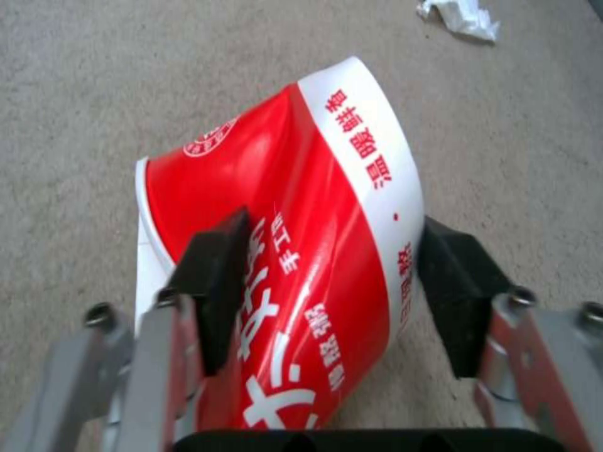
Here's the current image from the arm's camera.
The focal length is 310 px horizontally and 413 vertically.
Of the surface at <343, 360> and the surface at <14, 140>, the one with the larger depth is the surface at <14, 140>.
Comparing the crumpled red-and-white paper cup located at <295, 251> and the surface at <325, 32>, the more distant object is the surface at <325, 32>.
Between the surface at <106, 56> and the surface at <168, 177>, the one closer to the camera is the surface at <168, 177>.
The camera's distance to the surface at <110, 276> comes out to 16 centimeters.
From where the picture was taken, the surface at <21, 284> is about 15 centimeters away.
